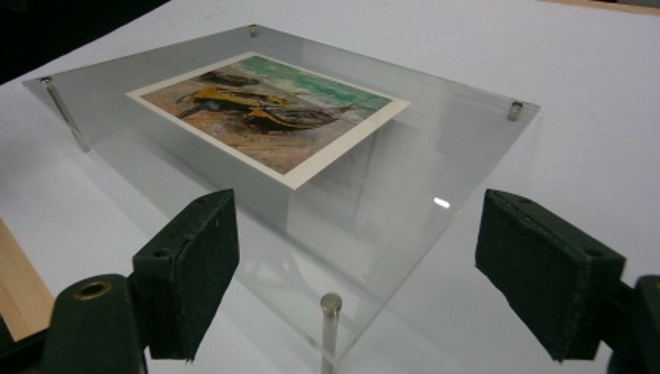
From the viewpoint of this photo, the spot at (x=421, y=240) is 0.20 m away.
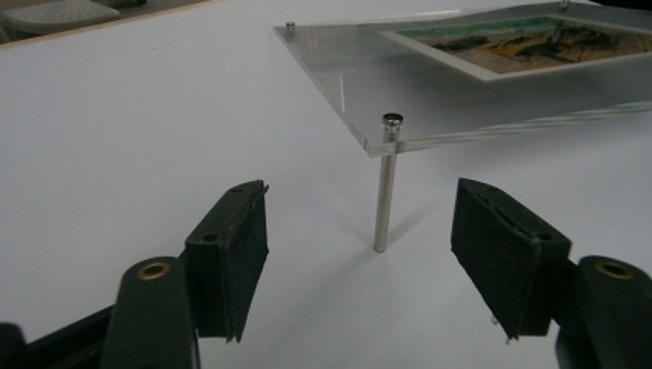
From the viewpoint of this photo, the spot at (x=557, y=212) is 0.18 m away.
